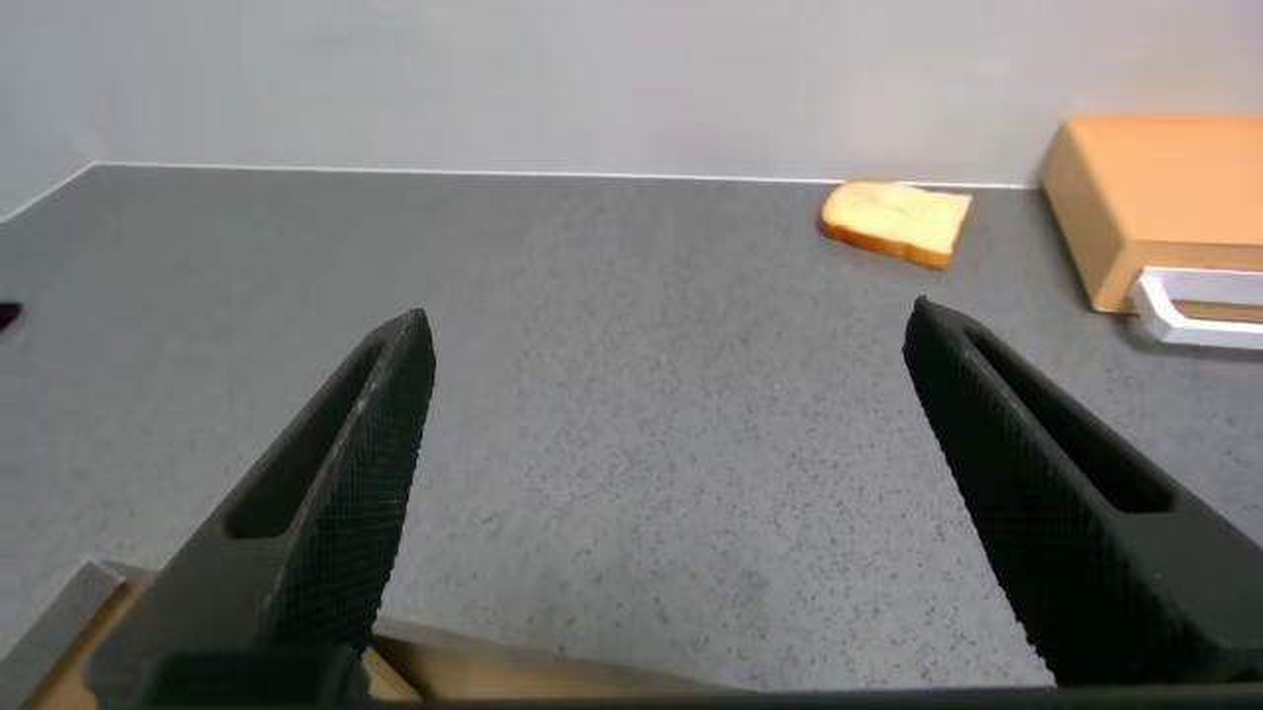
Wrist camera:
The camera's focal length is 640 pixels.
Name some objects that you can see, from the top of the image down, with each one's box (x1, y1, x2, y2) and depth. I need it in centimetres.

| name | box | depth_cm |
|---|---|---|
| bread slice | [821, 181, 973, 268] | 61.9 |
| dark object | [89, 298, 1263, 710] | 6.8 |

